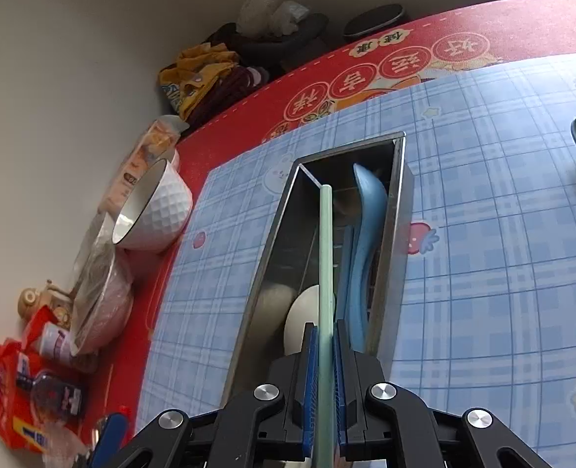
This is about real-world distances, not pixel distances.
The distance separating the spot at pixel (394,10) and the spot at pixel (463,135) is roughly 884 millimetres.
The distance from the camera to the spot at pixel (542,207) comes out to 136 millimetres.
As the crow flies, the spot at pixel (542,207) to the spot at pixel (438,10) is 1091 millimetres.
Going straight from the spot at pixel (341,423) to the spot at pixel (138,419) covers 340 millimetres.
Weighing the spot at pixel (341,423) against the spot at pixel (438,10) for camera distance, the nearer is the spot at pixel (341,423).
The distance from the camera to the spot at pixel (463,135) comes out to 201 millimetres.
